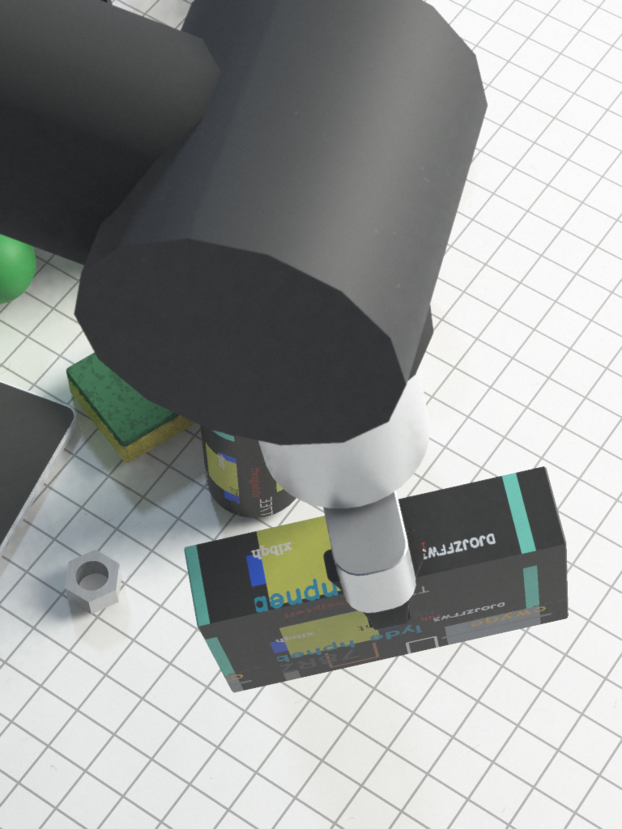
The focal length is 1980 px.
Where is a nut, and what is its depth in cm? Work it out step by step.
Pixel: (89, 567)
Edge pixels: (67, 593), (120, 570)
Apparent size = sqrt((120 - 67)**2 + (593 - 570)**2) = 58 px
Physical size ~ 3.6 cm
Depth = focal length * physical size / apparent size = 1980 * 3.6 / 58 = 122.9 cm
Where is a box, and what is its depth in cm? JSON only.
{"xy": [456, 597], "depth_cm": 86.0}
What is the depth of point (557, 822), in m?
1.16
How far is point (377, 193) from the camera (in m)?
0.61
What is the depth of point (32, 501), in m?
1.28
